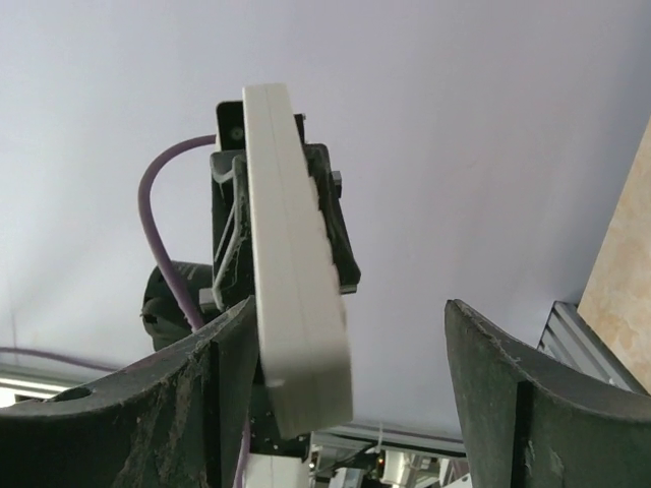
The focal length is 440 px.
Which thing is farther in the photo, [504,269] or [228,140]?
[504,269]

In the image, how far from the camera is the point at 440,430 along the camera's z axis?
2.449ft

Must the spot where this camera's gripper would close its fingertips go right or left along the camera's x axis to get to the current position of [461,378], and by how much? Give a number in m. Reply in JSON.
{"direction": "right", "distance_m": 0.029}

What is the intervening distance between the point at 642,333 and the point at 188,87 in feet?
2.021

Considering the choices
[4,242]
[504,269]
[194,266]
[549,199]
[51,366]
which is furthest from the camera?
[51,366]

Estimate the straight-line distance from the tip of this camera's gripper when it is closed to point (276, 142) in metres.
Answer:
0.064

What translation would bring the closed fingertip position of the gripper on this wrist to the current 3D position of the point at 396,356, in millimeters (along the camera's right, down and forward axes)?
(105, 160, 552)

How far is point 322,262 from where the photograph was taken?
4.41 inches

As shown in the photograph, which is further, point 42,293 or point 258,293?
point 42,293

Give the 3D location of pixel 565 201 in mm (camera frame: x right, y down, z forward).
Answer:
(334, -59, 584)

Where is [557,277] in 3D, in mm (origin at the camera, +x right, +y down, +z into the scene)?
(347, 49, 626)

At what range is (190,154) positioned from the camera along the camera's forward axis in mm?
619

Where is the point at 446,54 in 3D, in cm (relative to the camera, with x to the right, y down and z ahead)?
(15.0, -23.6, 53.5)

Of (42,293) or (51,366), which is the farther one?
(51,366)

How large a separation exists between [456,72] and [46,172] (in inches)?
22.69

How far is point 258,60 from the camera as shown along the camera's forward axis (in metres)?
0.562

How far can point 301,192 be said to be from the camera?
134 mm

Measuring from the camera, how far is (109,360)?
0.757m

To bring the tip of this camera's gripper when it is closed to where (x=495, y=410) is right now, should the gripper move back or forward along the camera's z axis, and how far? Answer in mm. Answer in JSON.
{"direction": "back", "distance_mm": 57}

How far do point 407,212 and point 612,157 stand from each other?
0.285m

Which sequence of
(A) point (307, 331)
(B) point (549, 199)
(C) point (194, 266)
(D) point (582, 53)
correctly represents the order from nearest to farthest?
(A) point (307, 331) < (C) point (194, 266) < (D) point (582, 53) < (B) point (549, 199)

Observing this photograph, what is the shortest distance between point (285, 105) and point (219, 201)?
7.8 centimetres

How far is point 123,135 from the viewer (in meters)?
0.618

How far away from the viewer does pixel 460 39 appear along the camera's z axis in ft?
1.730

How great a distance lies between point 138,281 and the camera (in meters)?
0.699

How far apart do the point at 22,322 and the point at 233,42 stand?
0.564 m

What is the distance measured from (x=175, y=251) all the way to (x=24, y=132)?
250 millimetres
